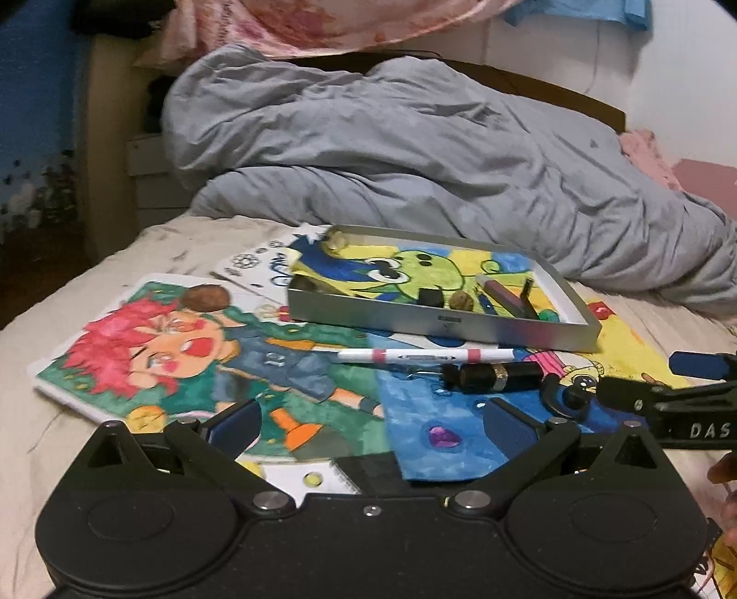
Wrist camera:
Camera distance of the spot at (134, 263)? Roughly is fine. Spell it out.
Forty-four centimetres
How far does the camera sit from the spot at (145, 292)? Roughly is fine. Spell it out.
Thirty-seven centimetres
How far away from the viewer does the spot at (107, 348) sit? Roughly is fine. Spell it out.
Twenty-seven centimetres
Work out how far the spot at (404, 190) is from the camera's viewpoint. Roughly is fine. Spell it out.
Fifty-seven centimetres
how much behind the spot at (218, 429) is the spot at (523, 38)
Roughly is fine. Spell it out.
Eighty-seven centimetres
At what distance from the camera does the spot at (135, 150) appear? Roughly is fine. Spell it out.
Eighty-nine centimetres
